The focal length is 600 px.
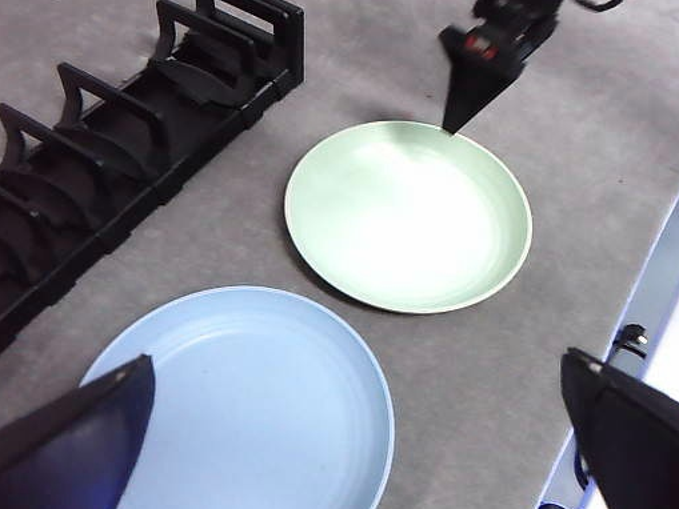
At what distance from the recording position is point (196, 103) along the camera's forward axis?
0.56 metres

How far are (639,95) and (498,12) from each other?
24.7cm

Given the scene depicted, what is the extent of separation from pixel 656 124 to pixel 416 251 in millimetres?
302

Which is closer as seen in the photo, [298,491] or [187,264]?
[298,491]

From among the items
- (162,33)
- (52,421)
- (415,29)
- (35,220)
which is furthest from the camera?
(415,29)

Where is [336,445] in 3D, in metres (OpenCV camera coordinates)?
(-0.002, 0.124, 0.392)

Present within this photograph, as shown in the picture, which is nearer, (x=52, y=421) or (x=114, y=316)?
(x=52, y=421)

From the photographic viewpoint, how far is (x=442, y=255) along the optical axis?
488 mm

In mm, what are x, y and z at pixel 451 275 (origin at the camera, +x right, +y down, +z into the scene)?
(89, 16, 477)

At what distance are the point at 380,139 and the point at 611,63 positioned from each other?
294 millimetres

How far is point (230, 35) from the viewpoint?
523mm

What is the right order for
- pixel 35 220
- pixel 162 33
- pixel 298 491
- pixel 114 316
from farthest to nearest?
pixel 162 33 → pixel 114 316 → pixel 35 220 → pixel 298 491

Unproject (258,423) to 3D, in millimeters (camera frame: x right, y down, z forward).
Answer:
(-53, 111, 401)

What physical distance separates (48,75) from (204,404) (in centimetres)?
37.9

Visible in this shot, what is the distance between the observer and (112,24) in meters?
0.64

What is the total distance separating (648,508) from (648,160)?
540mm

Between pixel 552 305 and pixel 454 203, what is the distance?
0.12 metres

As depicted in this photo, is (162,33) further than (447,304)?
Yes

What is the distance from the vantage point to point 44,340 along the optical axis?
43.2cm

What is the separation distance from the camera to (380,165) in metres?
0.54

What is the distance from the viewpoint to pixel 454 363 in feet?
1.43

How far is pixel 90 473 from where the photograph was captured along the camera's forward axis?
0.11 m

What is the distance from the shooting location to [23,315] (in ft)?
1.41
